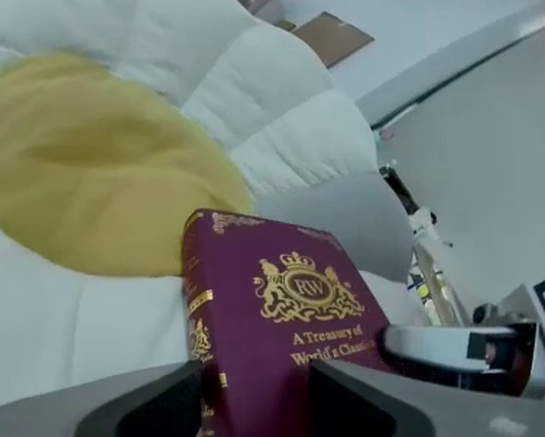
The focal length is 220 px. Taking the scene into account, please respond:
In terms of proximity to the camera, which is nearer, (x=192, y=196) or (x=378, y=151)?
(x=192, y=196)

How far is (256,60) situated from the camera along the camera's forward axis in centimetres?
43.3

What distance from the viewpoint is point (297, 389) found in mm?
87

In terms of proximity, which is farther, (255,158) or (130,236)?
(255,158)

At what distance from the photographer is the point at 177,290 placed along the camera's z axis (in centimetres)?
14.9

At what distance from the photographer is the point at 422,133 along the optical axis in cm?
108.4

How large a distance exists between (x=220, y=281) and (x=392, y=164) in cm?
125.4

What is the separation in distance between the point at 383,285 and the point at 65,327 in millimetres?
371

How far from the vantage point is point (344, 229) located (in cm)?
41.1

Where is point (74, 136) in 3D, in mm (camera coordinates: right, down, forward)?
(-184, -85, 161)

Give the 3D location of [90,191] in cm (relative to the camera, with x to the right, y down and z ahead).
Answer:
(-15.3, -2.8, 15.4)

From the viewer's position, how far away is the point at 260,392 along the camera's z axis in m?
0.082

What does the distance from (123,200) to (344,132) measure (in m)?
0.459

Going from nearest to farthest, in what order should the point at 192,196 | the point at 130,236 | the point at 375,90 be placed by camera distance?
the point at 130,236 → the point at 192,196 → the point at 375,90

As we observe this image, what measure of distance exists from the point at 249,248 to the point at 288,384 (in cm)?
8.2

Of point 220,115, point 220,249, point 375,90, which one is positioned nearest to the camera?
point 220,249

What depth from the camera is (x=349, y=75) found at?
44.79 inches

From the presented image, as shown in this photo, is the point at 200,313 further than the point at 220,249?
No

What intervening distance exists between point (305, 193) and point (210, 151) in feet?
0.643

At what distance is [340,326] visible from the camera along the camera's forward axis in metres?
0.125

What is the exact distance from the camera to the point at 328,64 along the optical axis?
1.230 m

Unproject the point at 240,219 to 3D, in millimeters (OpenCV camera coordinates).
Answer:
(-22, 0, 151)

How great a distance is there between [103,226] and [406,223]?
0.505m
